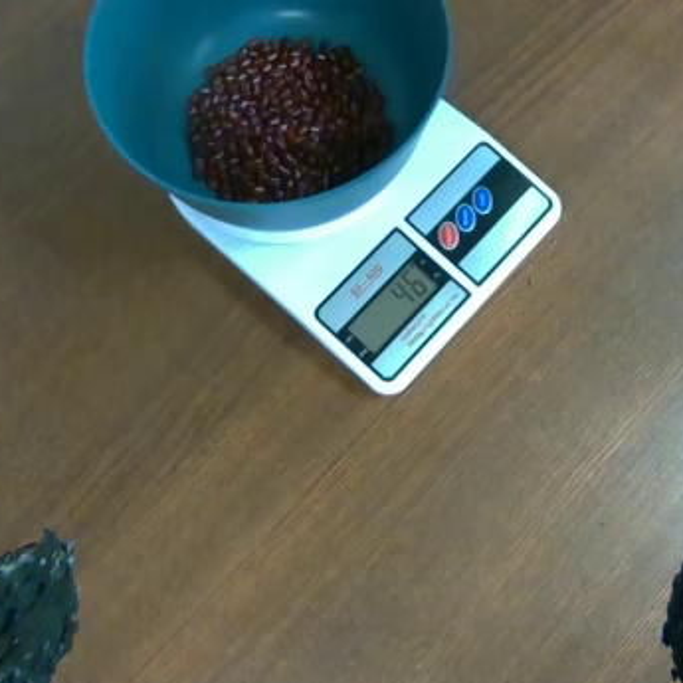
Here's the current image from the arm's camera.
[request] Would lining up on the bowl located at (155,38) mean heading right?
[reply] no
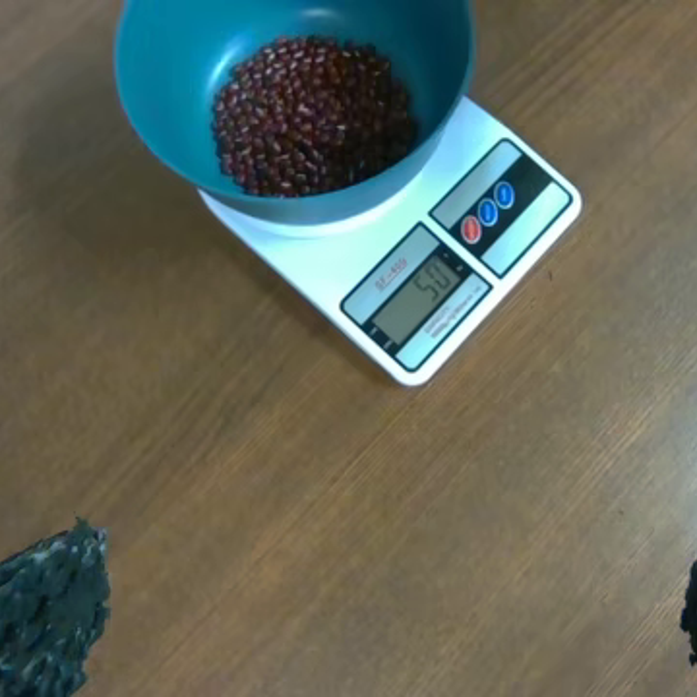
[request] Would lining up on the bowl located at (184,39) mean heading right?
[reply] no
